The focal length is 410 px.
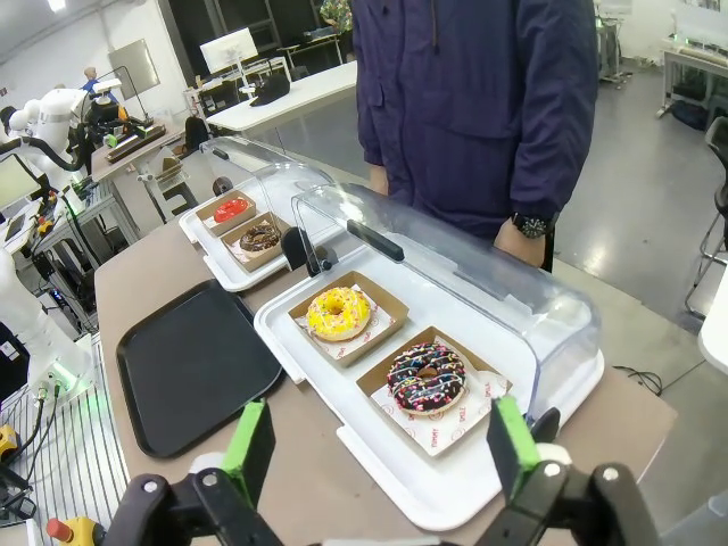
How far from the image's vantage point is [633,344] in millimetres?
1195

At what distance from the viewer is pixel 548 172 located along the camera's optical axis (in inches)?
19.17

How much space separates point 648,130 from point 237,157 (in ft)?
10.057

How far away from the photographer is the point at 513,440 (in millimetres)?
106

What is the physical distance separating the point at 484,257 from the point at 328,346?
261mm

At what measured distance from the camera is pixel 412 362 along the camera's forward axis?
0.478m

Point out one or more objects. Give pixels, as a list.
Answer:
- clear lid (478, 284)

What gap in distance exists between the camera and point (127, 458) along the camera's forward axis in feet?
1.634

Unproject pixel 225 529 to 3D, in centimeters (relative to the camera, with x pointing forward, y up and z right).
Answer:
(7.6, -5.6, -3.1)

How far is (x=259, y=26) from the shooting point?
14.717 ft

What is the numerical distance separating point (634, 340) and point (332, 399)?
1.201 m

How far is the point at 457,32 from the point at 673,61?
11.491 feet

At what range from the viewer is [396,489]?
1.248 feet

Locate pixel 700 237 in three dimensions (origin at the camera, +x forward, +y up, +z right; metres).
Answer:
(1.523, 0.218, 1.650)

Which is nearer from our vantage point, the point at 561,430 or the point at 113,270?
the point at 561,430

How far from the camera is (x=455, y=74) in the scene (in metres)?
0.517

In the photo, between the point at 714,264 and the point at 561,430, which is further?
the point at 714,264

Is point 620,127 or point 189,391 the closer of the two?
point 189,391
